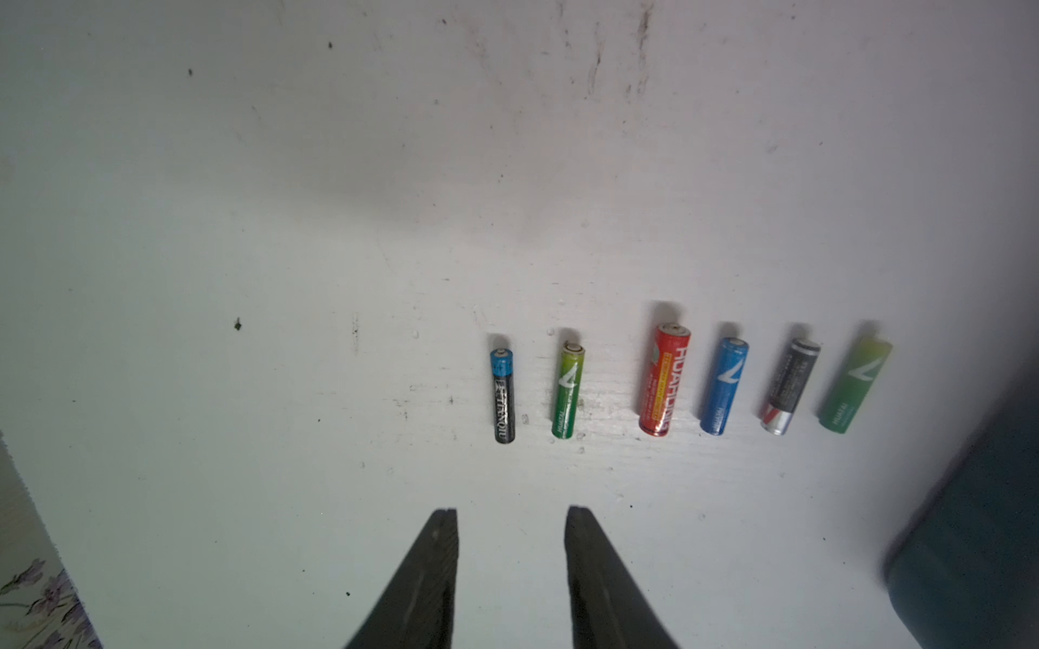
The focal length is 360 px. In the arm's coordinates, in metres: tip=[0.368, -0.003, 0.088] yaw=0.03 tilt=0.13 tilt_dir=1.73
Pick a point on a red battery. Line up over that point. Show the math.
Red battery: at (672, 334)
Going straight down, the gripper lands at: (518, 375)
Gap right in the picture ≈ 0.064 m
Gap up in the picture ≈ 0.023 m
Picture right, in the arm's axes = (cos(yaw), sin(yaw)) = (cos(0.03), sin(0.03)) = (1.000, 0.030)
Picture up, in the arm's axes = (-sin(yaw), cos(yaw)) = (-0.030, 1.000)
Move = gap right · picture right + gap up · picture up = 0.064 · (1.000, 0.030) + 0.023 · (-0.030, 1.000) = (0.063, 0.025) m
New position = tip + move = (0.368, -0.003) + (0.063, 0.025) = (0.431, 0.022) m
Distance to move = √(0.063² + 0.025²) = 0.068 m
Lined up before the move (within 0.02 m)? 0.068 ≥ 0.02, so no
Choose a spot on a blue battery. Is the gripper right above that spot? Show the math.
Blue battery: at (734, 348)
Going straight down, the gripper lands at: (518, 375)
Gap right in the picture ≈ 0.093 m
Gap up in the picture ≈ 0.016 m
Picture right, in the arm's axes = (cos(yaw), sin(yaw)) = (cos(0.03), sin(0.03)) = (1.000, 0.030)
Picture up, in the arm's axes = (-sin(yaw), cos(yaw)) = (-0.030, 1.000)
Move = gap right · picture right + gap up · picture up = 0.093 · (1.000, 0.030) + 0.016 · (-0.030, 1.000) = (0.093, 0.019) m
New position = tip + move = (0.368, -0.003) + (0.093, 0.019) = (0.461, 0.016) m
Distance to move = √(0.093² + 0.019²) = 0.095 m
Lined up (within 0.02 m)? 0.095 ≥ 0.02, so no
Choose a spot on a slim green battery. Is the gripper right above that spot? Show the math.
Slim green battery: at (871, 352)
Going straight down, the gripper lands at: (518, 375)
Gap right in the picture ≈ 0.151 m
Gap up in the picture ≈ 0.013 m
Picture right, in the arm's axes = (cos(yaw), sin(yaw)) = (cos(0.03), sin(0.03)) = (1.000, 0.030)
Picture up, in the arm's axes = (-sin(yaw), cos(yaw)) = (-0.030, 1.000)
Move = gap right · picture right + gap up · picture up = 0.151 · (1.000, 0.030) + 0.013 · (-0.030, 1.000) = (0.151, 0.018) m
New position = tip + move = (0.368, -0.003) + (0.151, 0.018) = (0.519, 0.015) m
Distance to move = √(0.151² + 0.018²) = 0.152 m
Lined up (within 0.02 m)? 0.152 ≥ 0.02, so no
